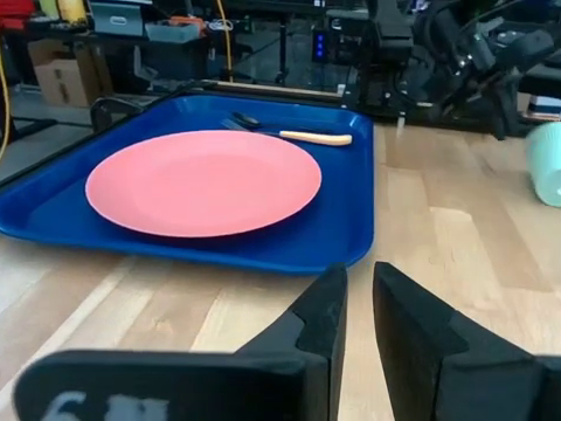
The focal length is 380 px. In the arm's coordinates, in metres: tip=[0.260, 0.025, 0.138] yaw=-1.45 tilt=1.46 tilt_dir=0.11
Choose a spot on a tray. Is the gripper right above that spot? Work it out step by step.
Tray: pixel (41, 212)
Going straight down, the gripper lands: below the image
Gap right in the image ≈ -0.289 m
Gap up in the image ≈ 0.255 m
Image right, in the arm's axes = (cos(yaw), sin(yaw)) = (cos(-1.45), sin(-1.45)) = (0.121, -0.993)
Image up, in the arm's axes = (-sin(yaw), cos(yaw)) = (0.993, 0.121)
Move = gap right · image right + gap up · image up = -0.289 · (0.121, -0.993) + 0.255 · (0.993, 0.121) = (0.218, 0.318) m
Goal = tip + move = (0.260, 0.025) + (0.218, 0.318) = (0.478, 0.343) m
Length of the move = √(0.218² + 0.318²) = 0.386 m
Lined up (within 0.02 m)? 0.386 ≥ 0.02, so no
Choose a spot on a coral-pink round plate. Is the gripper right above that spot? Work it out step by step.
Coral-pink round plate: pixel (209, 183)
Going straight down, the gripper lands: below the image
Gap right in the image ≈ -0.139 m
Gap up in the image ≈ 0.336 m
Image right, in the arm's axes = (cos(yaw), sin(yaw)) = (cos(-1.45), sin(-1.45)) = (0.121, -0.993)
Image up, in the arm's axes = (-sin(yaw), cos(yaw)) = (0.993, 0.121)
Move = gap right · image right + gap up · image up = -0.139 · (0.121, -0.993) + 0.336 · (0.993, 0.121) = (0.317, 0.179) m
Goal = tip + move = (0.260, 0.025) + (0.317, 0.179) = (0.577, 0.204) m
Length of the move = √(0.317² + 0.179²) = 0.364 m
Lined up (within 0.02 m)? 0.364 ≥ 0.02, so no
